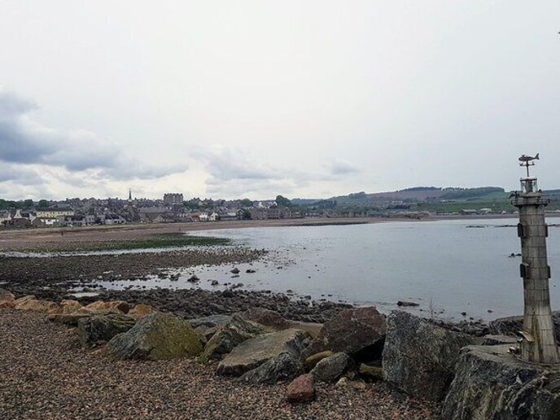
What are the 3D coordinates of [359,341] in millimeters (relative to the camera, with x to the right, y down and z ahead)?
(1618, 2684, 10112)

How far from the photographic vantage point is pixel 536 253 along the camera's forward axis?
6990 millimetres

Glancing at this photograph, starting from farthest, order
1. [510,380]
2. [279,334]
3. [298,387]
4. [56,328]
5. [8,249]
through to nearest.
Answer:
[8,249] > [56,328] > [279,334] > [298,387] > [510,380]

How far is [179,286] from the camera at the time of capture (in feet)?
105

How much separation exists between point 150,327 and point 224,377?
2722mm

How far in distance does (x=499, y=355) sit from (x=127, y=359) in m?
7.62

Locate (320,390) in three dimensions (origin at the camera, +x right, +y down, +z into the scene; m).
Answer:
(0.70, 3.13, 8.60)

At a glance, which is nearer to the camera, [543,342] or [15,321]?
[543,342]

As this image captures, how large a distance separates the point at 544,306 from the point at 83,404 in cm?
736

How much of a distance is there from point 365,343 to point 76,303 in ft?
37.3

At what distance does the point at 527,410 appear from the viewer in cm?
606

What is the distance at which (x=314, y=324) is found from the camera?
66.7 feet

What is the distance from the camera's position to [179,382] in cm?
941

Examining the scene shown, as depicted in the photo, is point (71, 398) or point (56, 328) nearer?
point (71, 398)

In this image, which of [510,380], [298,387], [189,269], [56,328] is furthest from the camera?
[189,269]

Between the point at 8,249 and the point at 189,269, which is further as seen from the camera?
the point at 8,249

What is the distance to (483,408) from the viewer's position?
6.53 meters

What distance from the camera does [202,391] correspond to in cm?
880

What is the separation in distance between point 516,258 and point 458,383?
145 feet

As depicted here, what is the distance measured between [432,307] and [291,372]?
17234 millimetres

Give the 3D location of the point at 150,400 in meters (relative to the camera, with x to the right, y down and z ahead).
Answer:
(-2.20, 3.24, 8.40)

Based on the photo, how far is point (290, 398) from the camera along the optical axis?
26.3 ft

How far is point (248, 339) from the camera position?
1134 cm
